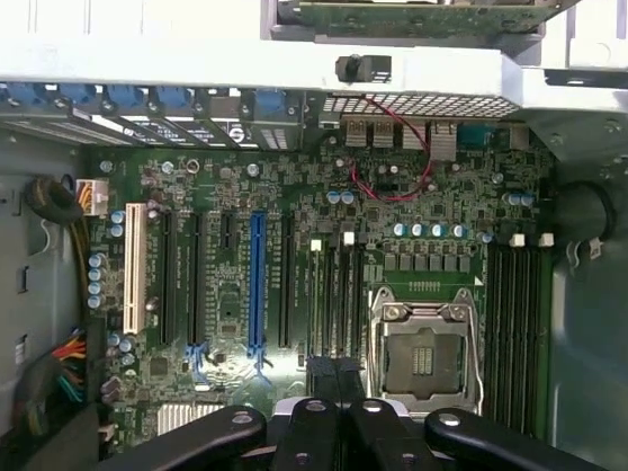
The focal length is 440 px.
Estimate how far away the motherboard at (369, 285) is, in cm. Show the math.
Actual size ≈ 31.8 cm
Opposite edges: (88, 300), (544, 277)
Size in the image = √((544 - 88)² + (300 - 277)²) = 457 px
Depth = focal length · actual size / size in the image = 440 · 31.8 / 457 = 30.6 cm
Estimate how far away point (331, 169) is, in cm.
31.2
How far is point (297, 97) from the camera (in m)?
0.20
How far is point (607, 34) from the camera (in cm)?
32.5
